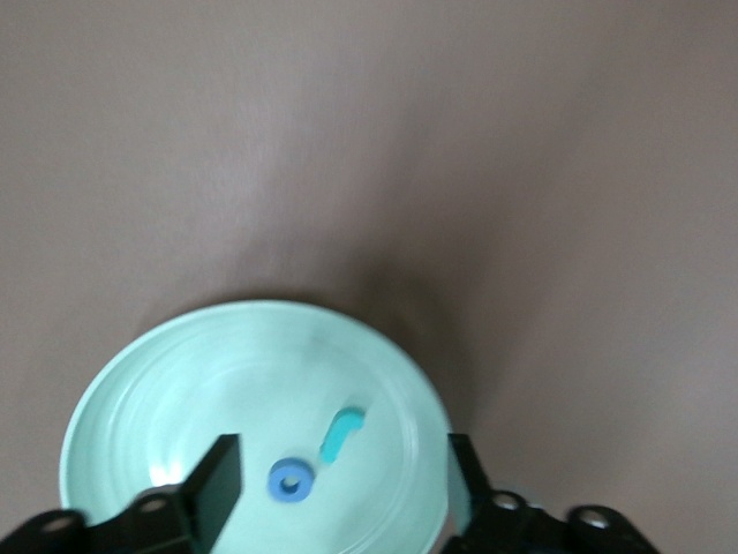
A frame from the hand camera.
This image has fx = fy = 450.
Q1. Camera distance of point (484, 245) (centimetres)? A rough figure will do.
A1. 24

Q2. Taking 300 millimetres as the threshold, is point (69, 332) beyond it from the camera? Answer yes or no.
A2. No

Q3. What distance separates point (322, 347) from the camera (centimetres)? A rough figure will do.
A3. 23

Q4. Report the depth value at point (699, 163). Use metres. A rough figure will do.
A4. 0.24

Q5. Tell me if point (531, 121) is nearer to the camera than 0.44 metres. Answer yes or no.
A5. Yes

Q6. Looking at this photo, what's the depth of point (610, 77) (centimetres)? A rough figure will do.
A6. 23

